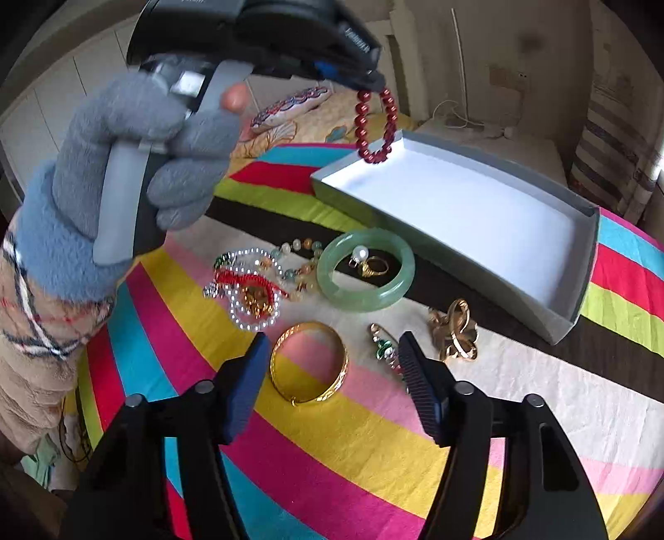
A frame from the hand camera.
Depth estimate for the spot at pixel (371, 320), please. Give it in mm. Answer in JSON. Answer: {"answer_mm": 183}
Need depth of the spot at pixel (294, 104) from the camera. Give it in mm. Answer in JSON. Answer: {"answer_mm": 825}
Does the gap between the lens and the spot at pixel (123, 245) exceed 200 mm? Answer in JSON. Answer: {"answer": false}
